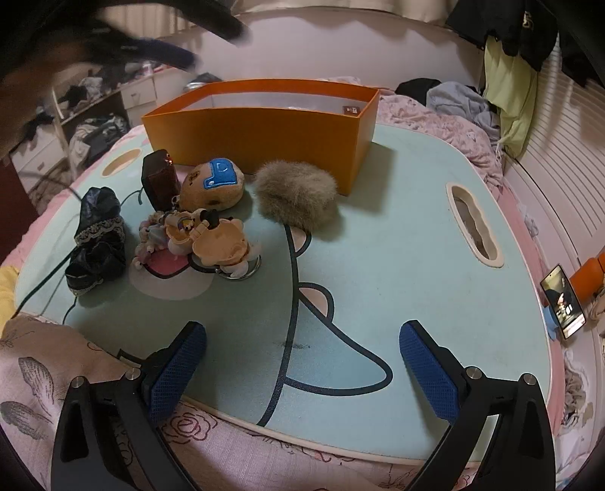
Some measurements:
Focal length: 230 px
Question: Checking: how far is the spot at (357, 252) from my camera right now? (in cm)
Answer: about 15.3 centimetres

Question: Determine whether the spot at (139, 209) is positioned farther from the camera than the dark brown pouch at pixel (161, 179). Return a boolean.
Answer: true

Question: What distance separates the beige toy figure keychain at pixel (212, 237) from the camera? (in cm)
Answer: about 13.4 centimetres

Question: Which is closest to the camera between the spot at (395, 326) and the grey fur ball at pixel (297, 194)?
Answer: the spot at (395, 326)

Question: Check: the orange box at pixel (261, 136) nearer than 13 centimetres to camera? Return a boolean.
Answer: false

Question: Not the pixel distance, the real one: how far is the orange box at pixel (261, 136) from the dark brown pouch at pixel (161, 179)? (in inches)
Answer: about 3.4 inches

